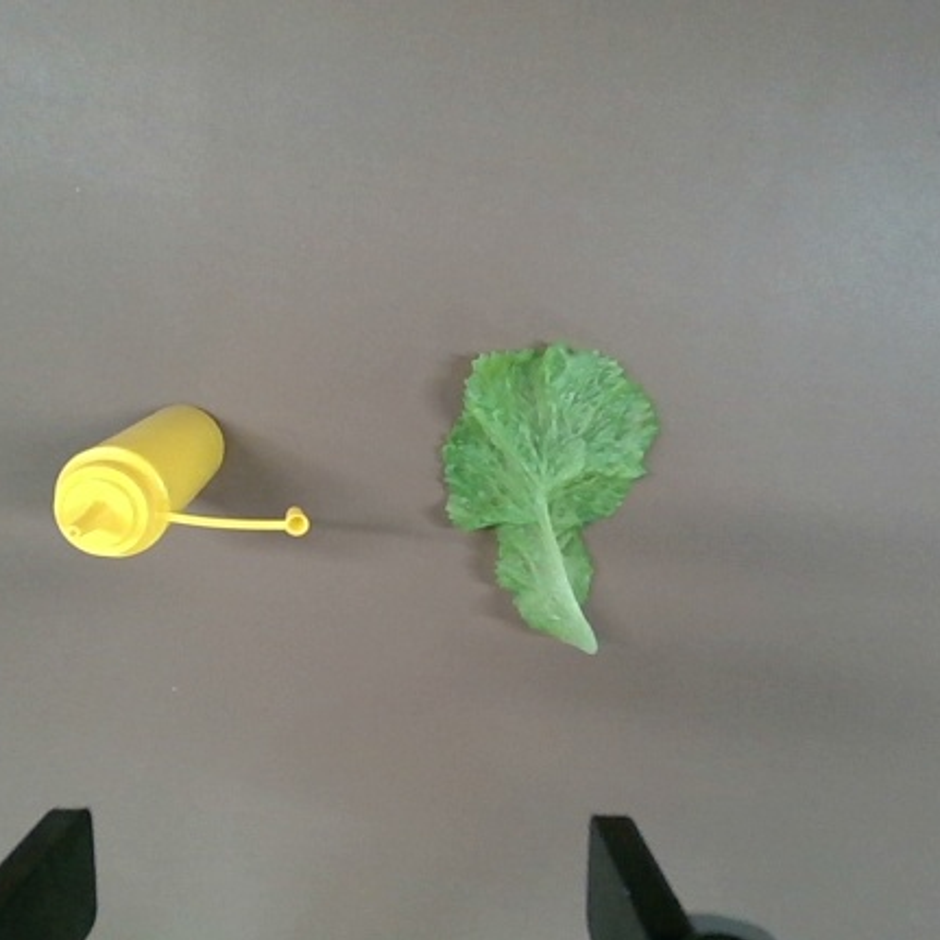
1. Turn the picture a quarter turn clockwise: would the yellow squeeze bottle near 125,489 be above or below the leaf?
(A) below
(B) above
B
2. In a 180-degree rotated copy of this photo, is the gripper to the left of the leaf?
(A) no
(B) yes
A
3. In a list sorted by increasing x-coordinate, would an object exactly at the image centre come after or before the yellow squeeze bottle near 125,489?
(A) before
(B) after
B
